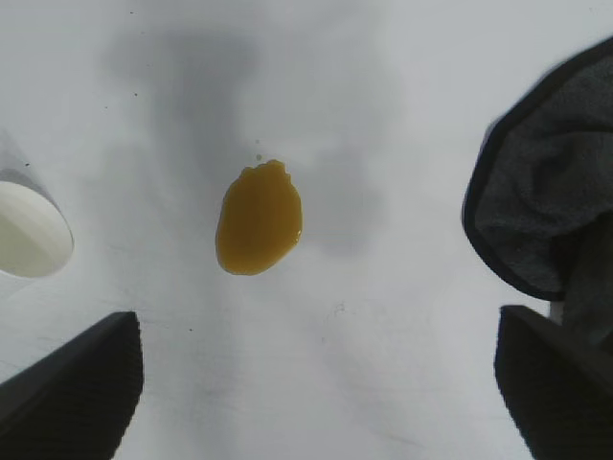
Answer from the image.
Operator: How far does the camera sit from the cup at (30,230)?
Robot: 0.351 metres
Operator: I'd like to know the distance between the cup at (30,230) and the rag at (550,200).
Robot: 0.334 metres
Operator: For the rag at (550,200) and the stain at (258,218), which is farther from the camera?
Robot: the stain
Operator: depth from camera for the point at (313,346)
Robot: 0.304 metres
